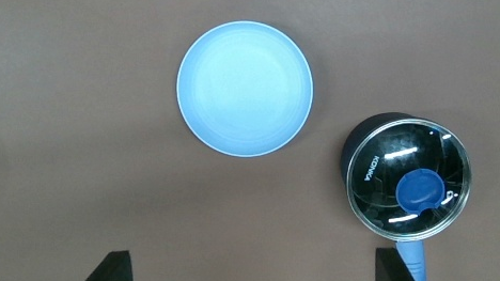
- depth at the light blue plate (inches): 25
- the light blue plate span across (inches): 8
